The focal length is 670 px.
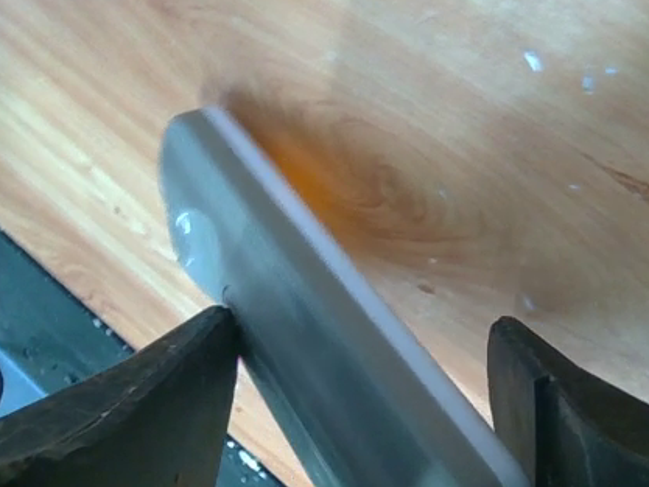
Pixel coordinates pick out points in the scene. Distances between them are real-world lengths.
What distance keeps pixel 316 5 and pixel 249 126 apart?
1.73 inches

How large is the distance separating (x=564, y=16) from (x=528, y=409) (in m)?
0.066

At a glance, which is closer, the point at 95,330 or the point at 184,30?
the point at 184,30

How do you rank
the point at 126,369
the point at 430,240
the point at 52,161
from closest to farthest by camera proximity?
the point at 126,369, the point at 430,240, the point at 52,161

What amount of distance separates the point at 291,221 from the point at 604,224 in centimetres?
6.1

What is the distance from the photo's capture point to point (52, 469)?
7.0 centimetres

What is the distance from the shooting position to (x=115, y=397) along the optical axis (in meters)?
0.095

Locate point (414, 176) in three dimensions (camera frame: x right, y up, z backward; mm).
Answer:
(21, 15, -150)

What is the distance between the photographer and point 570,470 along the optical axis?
0.263 ft

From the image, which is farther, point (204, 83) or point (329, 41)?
point (204, 83)

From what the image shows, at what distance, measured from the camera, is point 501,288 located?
0.489 feet

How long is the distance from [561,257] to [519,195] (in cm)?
1.6

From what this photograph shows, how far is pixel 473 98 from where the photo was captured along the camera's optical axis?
0.130 metres

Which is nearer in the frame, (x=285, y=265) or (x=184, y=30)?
(x=285, y=265)

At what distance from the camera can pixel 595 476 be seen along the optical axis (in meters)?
0.070

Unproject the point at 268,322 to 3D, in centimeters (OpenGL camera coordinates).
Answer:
(-1.1, -1.6, -13.6)

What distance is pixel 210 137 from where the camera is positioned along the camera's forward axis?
0.512 ft

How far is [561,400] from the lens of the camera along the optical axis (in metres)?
0.088

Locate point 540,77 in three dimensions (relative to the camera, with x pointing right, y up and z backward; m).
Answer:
(0.040, 0.030, -0.118)

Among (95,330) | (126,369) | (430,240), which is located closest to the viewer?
(126,369)

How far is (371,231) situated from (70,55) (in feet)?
0.392

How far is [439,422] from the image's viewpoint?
10.4 cm
